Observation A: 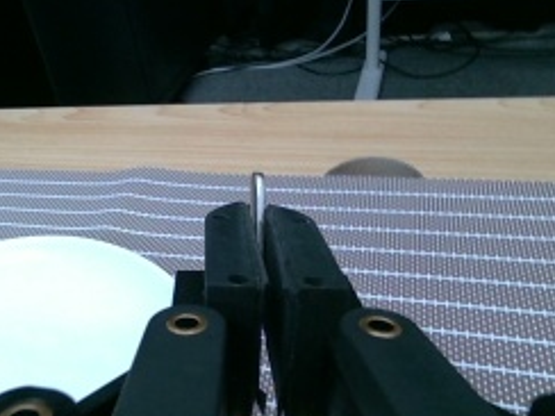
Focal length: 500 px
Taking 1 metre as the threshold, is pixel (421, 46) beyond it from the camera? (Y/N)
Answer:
Y.
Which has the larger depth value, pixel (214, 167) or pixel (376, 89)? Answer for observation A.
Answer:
Probably pixel (376, 89).
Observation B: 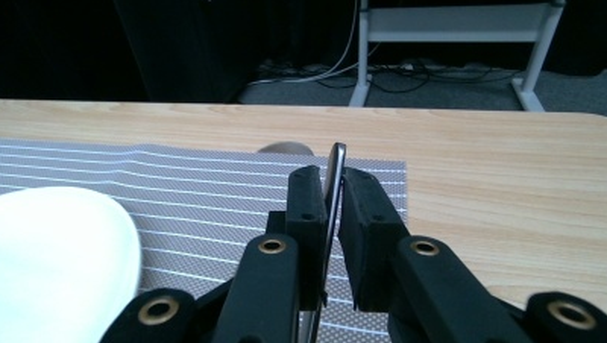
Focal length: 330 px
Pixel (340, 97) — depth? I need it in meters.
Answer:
About 1.61 metres.
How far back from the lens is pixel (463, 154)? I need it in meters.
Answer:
Pixel (463, 154) sits about 0.24 metres away.
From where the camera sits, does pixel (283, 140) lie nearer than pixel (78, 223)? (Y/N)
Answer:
N.
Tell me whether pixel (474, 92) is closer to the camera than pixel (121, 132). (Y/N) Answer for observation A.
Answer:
N.
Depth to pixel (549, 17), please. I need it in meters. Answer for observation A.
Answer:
Pixel (549, 17) sits about 1.73 metres away.
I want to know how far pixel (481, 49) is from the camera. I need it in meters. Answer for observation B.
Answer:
Its depth is about 1.67 metres.
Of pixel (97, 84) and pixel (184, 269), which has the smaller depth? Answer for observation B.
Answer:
Pixel (184, 269) is in front.
